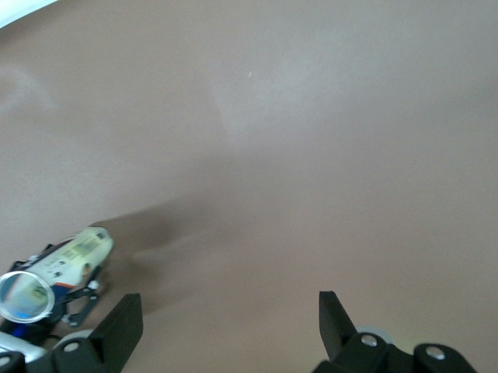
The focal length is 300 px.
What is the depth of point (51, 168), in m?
0.572
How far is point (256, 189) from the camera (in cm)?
58.9
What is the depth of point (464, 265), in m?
0.630
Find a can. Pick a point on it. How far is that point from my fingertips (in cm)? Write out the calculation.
Where the fingertips would meet: pixel (231, 297), depth ~ 16.4 cm
Can: pixel (32, 289), depth ~ 41.5 cm
Forward = object depth - fingertip depth = 41.5 - 16.4 = 25.1 cm
Right of the fingertips ~ -29.3 cm
Down from the fingertips ~ 8.2 cm
Straight-line distance = sqrt(forward**2 + right**2 + down**2) = sqrt(25.1**2 + (-29.3)**2 + 8.2**2) = 39.4 cm
